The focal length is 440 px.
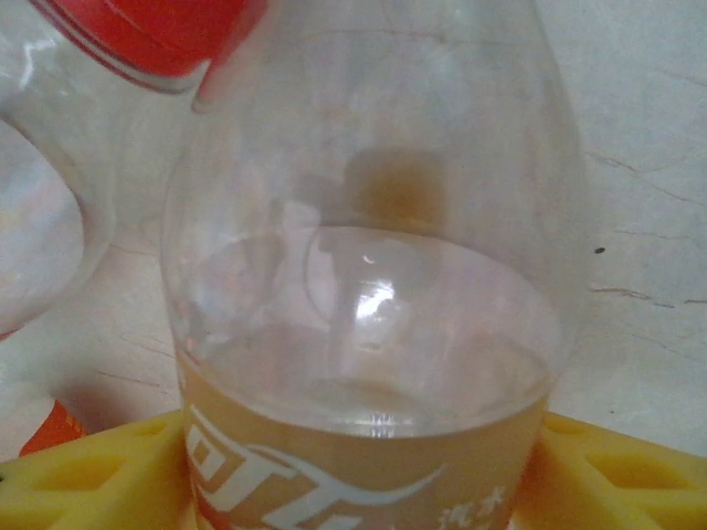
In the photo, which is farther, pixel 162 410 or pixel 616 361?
pixel 162 410

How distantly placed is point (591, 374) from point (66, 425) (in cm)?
14.9

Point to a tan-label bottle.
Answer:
[366, 330]

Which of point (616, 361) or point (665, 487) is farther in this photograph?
point (616, 361)

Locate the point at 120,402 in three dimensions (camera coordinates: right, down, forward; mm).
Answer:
(-79, 47, 150)

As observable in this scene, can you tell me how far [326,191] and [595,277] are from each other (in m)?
0.062

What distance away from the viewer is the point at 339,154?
0.309 ft

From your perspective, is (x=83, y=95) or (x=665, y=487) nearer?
(x=665, y=487)

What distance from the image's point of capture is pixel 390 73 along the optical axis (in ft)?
0.284

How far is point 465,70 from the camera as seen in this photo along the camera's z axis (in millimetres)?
83

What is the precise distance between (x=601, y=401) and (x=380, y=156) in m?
0.081

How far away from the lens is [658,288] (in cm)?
9.2

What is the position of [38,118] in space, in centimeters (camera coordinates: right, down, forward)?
(-7.9, -3.8, 10.9)

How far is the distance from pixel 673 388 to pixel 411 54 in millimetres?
96

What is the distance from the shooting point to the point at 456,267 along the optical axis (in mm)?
96

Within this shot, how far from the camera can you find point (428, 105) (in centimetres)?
8.7

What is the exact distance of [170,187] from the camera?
10.9 cm

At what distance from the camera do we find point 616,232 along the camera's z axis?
0.293 ft
